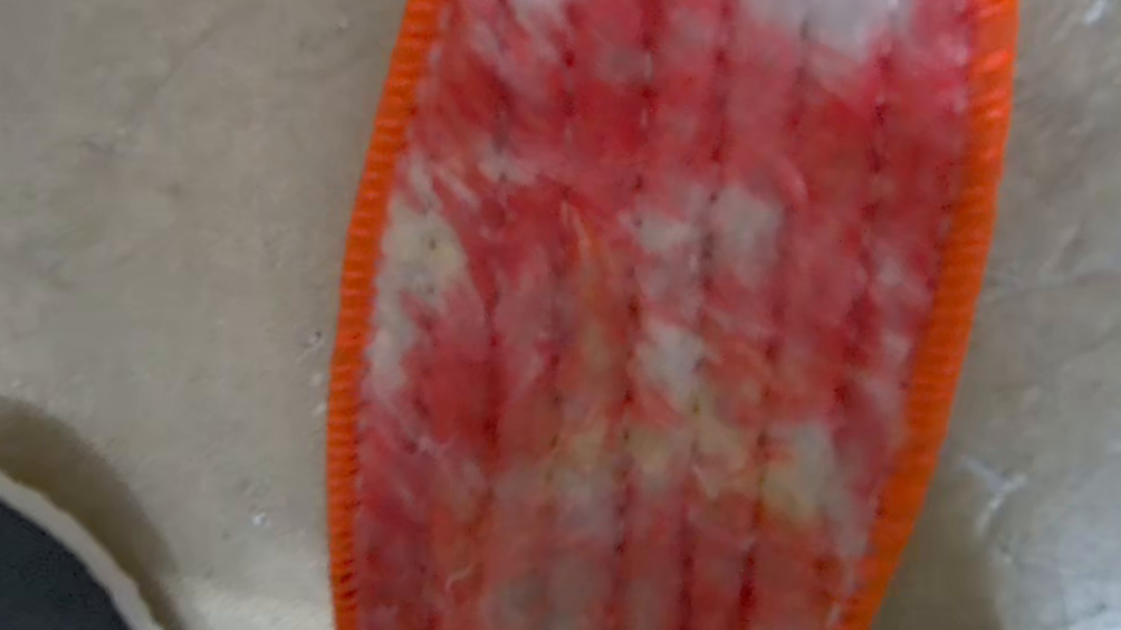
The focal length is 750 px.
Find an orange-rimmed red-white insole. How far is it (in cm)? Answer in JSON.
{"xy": [679, 198], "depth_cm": 8.5}
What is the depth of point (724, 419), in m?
0.088
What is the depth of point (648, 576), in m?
0.093
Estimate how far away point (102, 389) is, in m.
0.113
